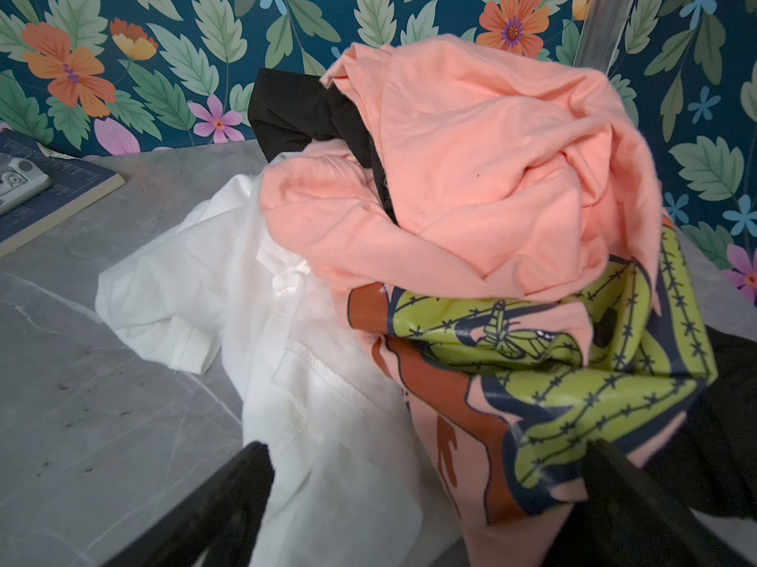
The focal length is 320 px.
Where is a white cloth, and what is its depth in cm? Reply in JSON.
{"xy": [210, 288], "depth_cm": 17.9}
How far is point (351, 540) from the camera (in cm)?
12.5
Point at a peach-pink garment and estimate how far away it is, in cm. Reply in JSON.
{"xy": [513, 150], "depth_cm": 15.1}
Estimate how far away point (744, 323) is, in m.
0.202
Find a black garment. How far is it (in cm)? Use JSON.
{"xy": [731, 463], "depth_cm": 12.9}
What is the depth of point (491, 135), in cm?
15.6
